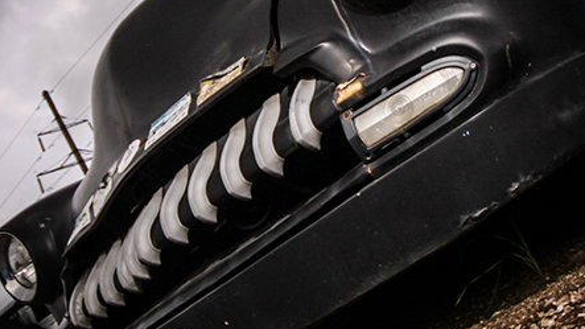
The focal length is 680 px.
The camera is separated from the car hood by 2.06 meters.
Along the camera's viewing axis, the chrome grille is 1.63 meters out.
